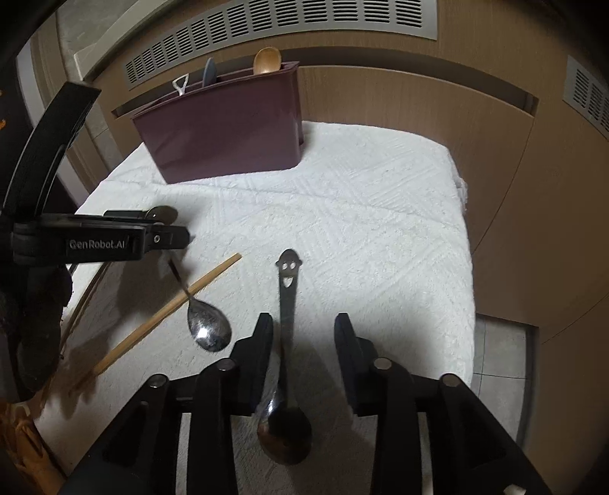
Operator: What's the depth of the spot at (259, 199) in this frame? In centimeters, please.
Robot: 20.5 centimeters
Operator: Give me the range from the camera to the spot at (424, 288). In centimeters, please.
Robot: 13.6 centimeters
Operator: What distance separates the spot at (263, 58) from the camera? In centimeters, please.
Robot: 18.4 centimeters
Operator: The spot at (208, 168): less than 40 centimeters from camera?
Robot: Yes
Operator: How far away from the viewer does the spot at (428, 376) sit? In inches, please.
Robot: 4.1 inches
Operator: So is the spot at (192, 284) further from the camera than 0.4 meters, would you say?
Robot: No
